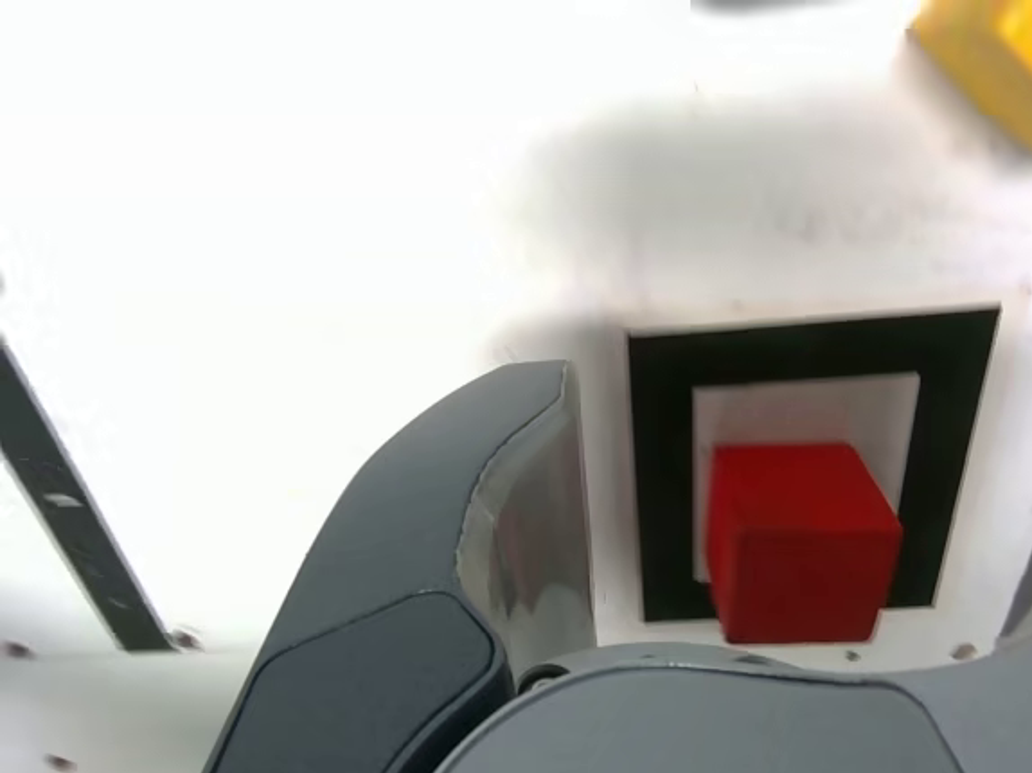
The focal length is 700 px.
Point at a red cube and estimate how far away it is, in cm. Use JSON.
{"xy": [800, 540], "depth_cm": 17.1}
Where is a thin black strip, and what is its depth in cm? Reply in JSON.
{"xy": [72, 520], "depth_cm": 22.3}
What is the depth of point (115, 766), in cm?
28.9
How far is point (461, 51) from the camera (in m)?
0.154
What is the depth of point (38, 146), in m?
0.166
